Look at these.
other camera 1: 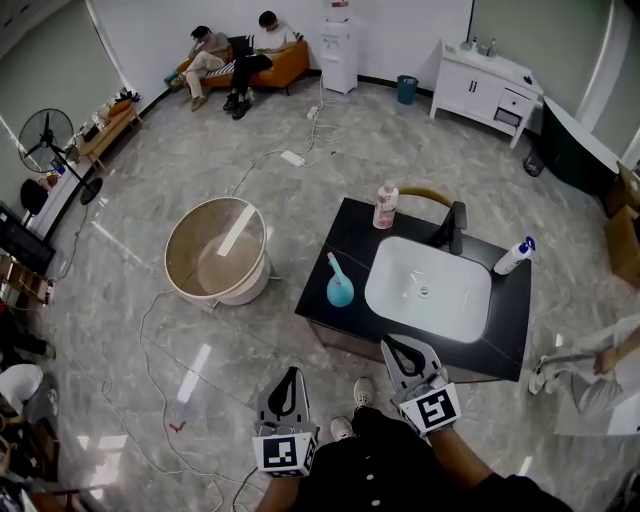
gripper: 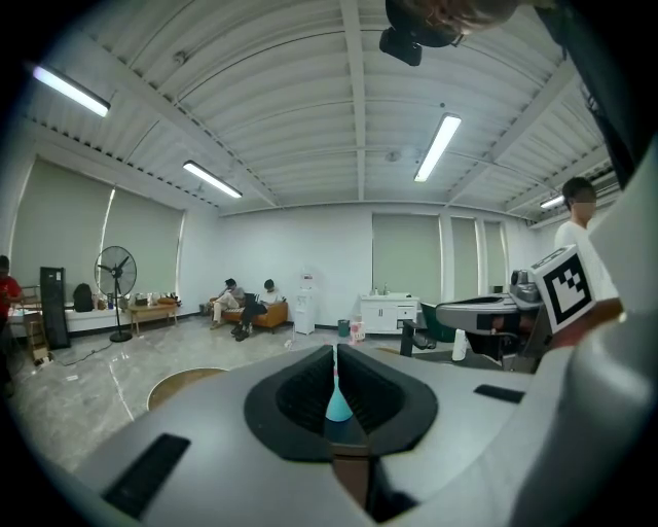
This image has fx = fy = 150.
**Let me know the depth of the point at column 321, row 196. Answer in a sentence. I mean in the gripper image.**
The camera is 309 centimeters from the point at column 321, row 196.

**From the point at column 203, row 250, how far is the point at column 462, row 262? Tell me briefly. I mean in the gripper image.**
approx 607 centimeters

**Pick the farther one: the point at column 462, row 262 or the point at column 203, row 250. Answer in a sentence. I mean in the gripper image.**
The point at column 203, row 250 is the farther one.

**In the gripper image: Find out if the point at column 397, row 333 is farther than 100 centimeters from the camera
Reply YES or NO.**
YES

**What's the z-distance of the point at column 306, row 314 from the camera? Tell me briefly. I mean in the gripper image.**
Depth: 280 centimeters.

